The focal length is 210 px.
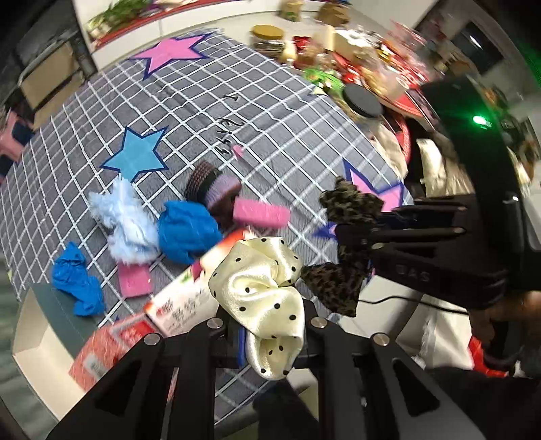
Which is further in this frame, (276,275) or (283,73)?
(283,73)

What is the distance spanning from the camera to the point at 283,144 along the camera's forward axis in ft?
1.055

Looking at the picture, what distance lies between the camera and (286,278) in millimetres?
95

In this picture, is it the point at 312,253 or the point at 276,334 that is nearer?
the point at 276,334

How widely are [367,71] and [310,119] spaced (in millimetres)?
538

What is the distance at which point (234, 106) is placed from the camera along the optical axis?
32.0 cm

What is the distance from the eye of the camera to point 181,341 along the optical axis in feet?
0.234

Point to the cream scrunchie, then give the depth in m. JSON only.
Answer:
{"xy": [260, 291], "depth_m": 0.084}

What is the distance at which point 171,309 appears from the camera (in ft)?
0.636

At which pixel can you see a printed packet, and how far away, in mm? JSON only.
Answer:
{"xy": [183, 301], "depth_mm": 197}

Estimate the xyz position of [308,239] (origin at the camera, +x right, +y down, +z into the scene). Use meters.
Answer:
(0.064, 0.013, 0.300)

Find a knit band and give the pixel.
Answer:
(213, 184)

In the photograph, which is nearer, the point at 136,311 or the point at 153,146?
the point at 136,311

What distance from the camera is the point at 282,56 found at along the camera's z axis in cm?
50.3

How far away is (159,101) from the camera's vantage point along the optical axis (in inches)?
11.69

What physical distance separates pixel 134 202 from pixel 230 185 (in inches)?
5.24

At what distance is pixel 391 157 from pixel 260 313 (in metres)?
0.724

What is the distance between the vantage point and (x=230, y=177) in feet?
0.856

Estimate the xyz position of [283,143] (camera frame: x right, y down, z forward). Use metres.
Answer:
(0.029, -0.144, 0.322)

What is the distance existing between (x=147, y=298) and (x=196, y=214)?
0.471 feet

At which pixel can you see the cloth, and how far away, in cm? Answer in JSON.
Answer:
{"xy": [257, 112], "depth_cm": 32.5}
